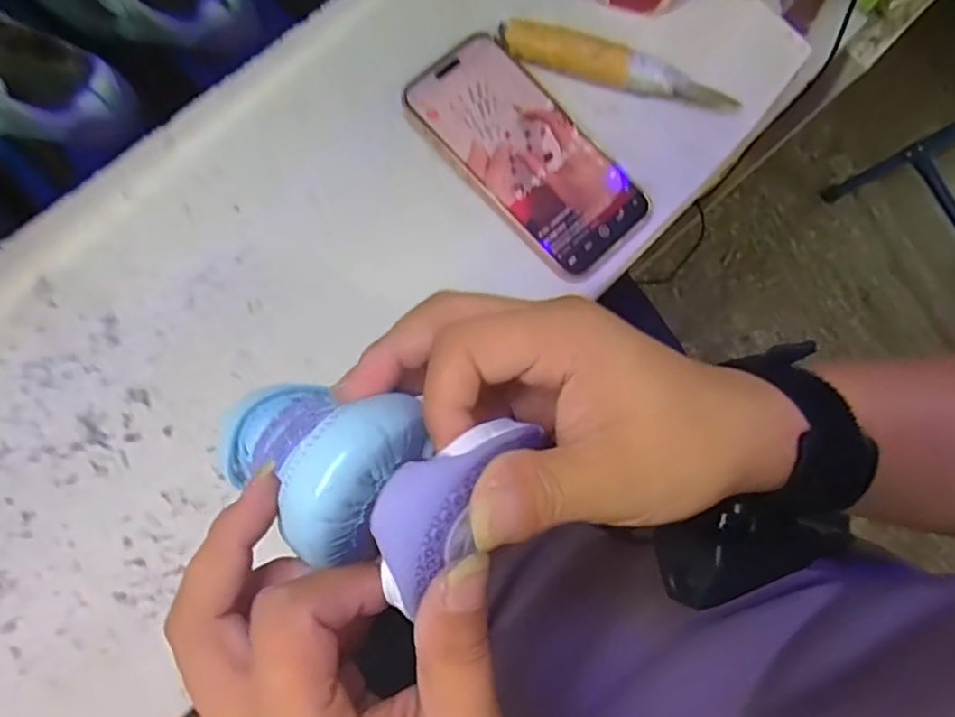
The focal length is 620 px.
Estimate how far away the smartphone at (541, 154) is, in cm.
39.3
